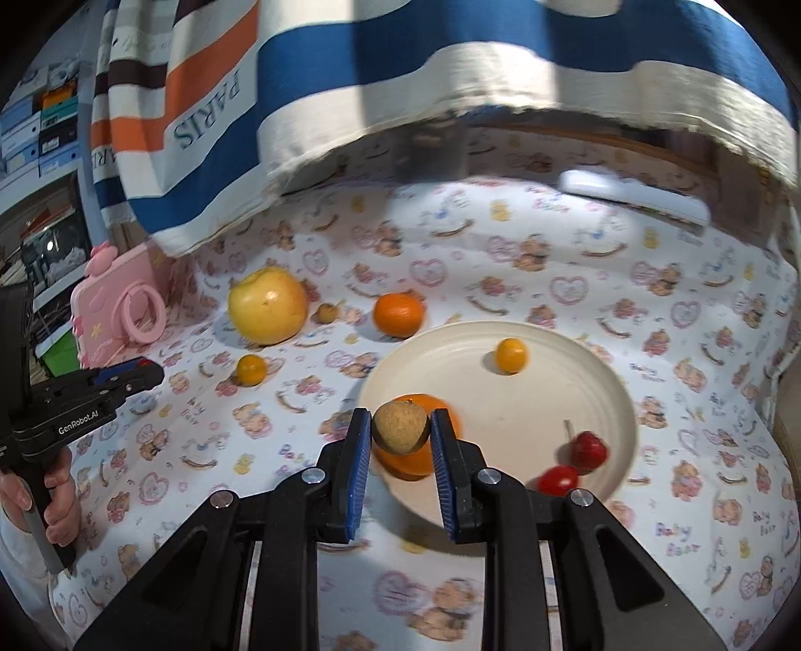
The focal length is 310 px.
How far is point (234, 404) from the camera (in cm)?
24.3
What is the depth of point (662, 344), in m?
0.224
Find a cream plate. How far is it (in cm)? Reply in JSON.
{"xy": [551, 381], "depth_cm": 22.7}
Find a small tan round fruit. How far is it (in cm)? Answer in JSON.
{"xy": [401, 427], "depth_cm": 11.3}
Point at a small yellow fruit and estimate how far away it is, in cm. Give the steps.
Pixel: (511, 354)
Opposite edges: (511, 338), (511, 375)
Span in pixels = 375 - 338 = 37 px
Actual span: about 3.0 cm
Depth = focal length * actual span / span in pixels = 310 * 3.0 / 37 = 25.1 cm
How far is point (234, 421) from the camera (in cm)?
22.4
